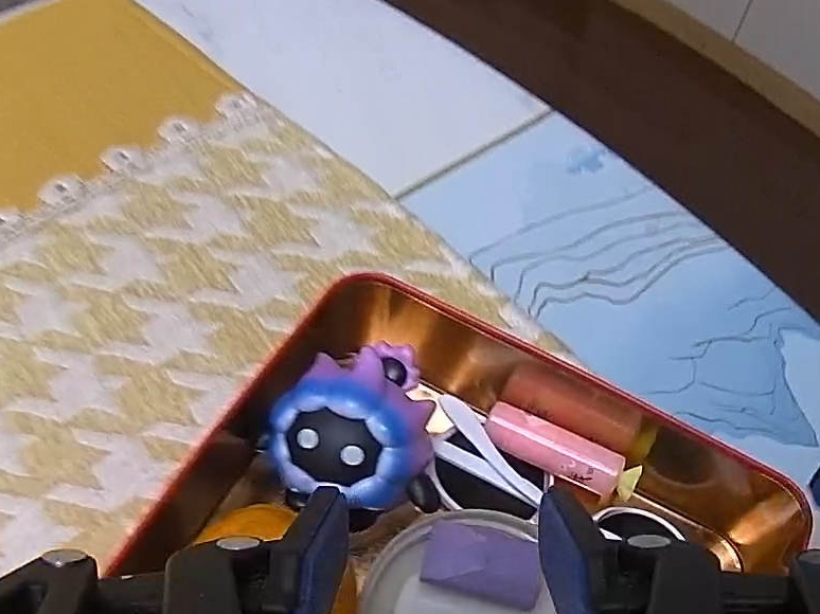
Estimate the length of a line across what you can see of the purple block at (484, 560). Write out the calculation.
Physical span ~ 2.3 cm
Opposite edges: (475, 599), (493, 528)
Span in pixels = sqrt((493 - 475)**2 + (599 - 528)**2) = 73 px
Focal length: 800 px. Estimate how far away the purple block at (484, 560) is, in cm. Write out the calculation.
Depth = focal length * physical span / span in pixels = 800 * 2.3 / 73 = 25.2 cm
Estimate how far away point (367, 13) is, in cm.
48.2
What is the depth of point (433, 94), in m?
0.441
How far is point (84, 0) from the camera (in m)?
0.445
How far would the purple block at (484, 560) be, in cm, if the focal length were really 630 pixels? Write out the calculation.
Depth = focal length * physical span / span in pixels = 630 * 2.3 / 73 = 19.8 cm
